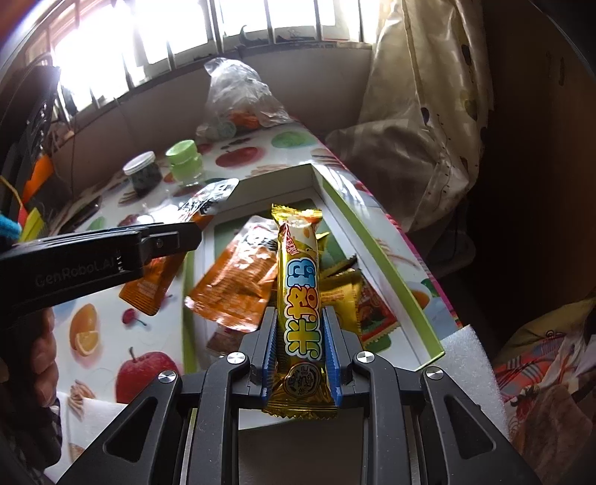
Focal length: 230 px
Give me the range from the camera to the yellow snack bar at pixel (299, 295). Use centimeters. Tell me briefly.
Roughly 11.3 cm.
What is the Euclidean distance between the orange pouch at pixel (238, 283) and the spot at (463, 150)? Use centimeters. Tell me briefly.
roughly 55.5 cm
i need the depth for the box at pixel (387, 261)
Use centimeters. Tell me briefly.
14.9 cm from the camera.
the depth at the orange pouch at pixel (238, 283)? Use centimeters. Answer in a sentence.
The camera is 16.2 cm from the orange pouch at pixel (238, 283).
